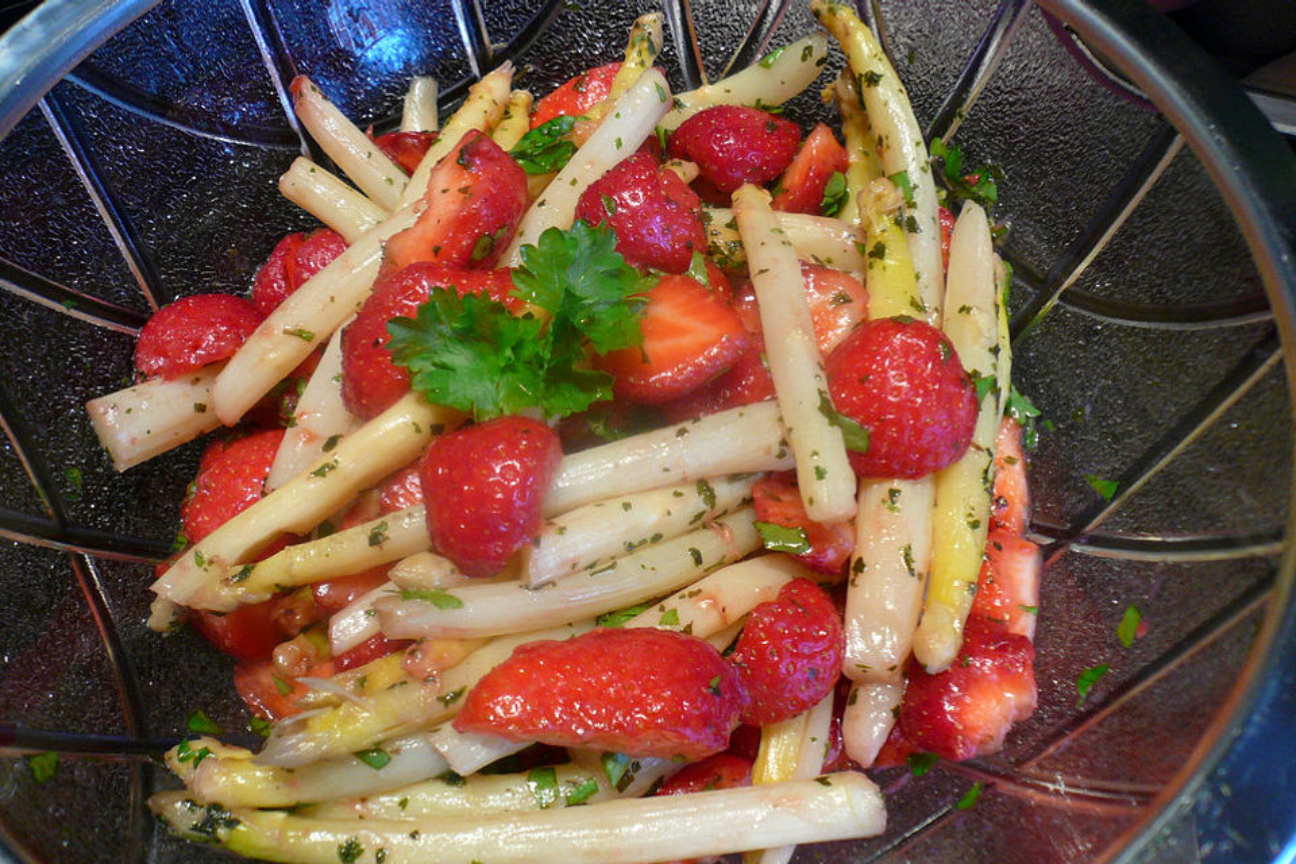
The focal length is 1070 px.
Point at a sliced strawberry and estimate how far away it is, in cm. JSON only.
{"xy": [612, 695], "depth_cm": 19.0}
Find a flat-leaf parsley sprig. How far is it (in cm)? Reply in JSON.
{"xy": [528, 340], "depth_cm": 20.7}
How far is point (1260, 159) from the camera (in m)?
0.209
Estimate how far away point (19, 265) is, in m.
0.237
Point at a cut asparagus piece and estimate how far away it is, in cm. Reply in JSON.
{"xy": [569, 589], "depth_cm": 20.5}
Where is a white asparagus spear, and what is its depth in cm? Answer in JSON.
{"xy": [979, 456], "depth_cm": 22.3}
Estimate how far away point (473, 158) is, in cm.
23.2
